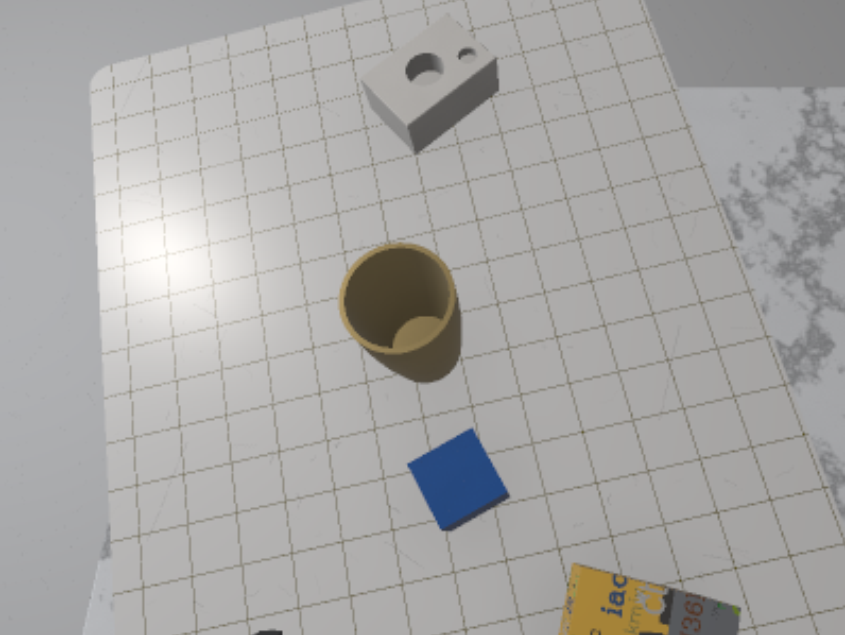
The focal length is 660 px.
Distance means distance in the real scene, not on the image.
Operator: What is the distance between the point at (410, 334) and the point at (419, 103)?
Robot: approx. 13.2cm
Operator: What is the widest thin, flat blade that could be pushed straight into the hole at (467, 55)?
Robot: approx. 1.1cm
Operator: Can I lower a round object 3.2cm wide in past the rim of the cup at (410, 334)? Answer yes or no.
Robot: yes
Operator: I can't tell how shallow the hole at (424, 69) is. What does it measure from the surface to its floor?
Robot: approx. 1.5cm
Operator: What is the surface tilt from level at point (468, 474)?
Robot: approx. 0°
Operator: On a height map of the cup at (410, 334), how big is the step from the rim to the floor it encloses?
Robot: approx. 7.5cm
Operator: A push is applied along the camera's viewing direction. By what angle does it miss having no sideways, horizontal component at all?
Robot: approx. 21°
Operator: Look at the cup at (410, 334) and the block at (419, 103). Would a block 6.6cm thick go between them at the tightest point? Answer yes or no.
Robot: yes
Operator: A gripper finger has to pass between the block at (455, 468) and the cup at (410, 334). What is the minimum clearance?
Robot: approx. 3.4cm
